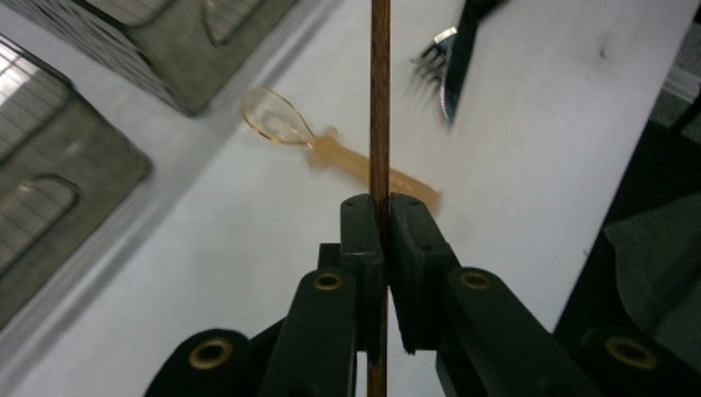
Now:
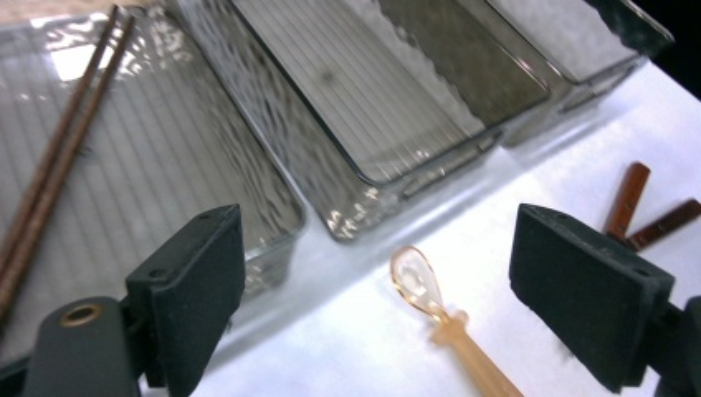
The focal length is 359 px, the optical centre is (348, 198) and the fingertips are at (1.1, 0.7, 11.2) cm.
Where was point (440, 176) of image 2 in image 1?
[253, 6]
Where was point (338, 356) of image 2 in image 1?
[228, 214]
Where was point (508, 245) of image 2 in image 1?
[367, 44]
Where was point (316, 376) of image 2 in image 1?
[213, 238]
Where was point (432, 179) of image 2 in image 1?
[245, 12]
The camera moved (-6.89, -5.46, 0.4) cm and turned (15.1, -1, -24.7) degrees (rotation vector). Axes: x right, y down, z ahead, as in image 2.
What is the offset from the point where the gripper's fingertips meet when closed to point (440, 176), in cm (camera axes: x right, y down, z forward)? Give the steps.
In image 1: (253, 6)
Lens distortion: small
Corrected for the turn = (253, 6) rotated by (-15.1, 1, 24.7) degrees = (330, 95)
Parallax in x = 330 - 440 = -110 px
Pixels from centre = 330 - 348 = -18 px
Depth = (focal length * move right - pixels from centre * move ahead) / parallax = (359 * (-6.89) - (-18) * 0.4) / (-110) = (-2473.51 - (-7.2)) / (-110) = -2466.31 / (-110) = 22.4 cm
Right of the camera = (x - centre x) * depth / focal length = (440 - 348) * 22.4 / 359 = 5.7 cm
Down from the camera = (y - centre y) * depth / focal length = (176 - 198) * 22.4 / 359 = -1.4 cm
From the fingertips = (right, down, depth) - fingertips = (5.7, -1.4, 22.4) - (1.1, 0.7, 11.2) = (4.6, -2.1, 11.2) cm
Would the fingertips close on that exact spot? no
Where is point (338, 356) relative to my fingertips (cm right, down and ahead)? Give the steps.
In image 1: (228, 214)
Lens distortion: small
Corrected for the turn = (228, 214) rotated by (-15.1, 1, 24.7) degrees = (216, 256)
Parallax in x = 216 - 338 = -122 px
Pixels from centre = 216 - 348 = -132 px
Depth = (focal length * move right - pixels from centre * move ahead) / parallax = (359 * (-6.89) - (-132) * 0.4) / (-122) = (-2473.51 - (-52.8)) / (-122) = -2420.71 / (-122) = 19.8 cm
Right of the camera = (x - centre x) * depth / focal length = (338 - 348) * 19.8 / 359 = -0.6 cm
Down from the camera = (y - centre y) * depth / focal length = (356 - 198) * 19.8 / 359 = 8.7 cm
From the fingertips = (right, down, depth) - fingertips = (-0.6, 8.7, 19.8) - (1.1, 0.7, 11.2) = (-1.7, 8.0, 8.6) cm
Would the fingertips close on that exact spot? no
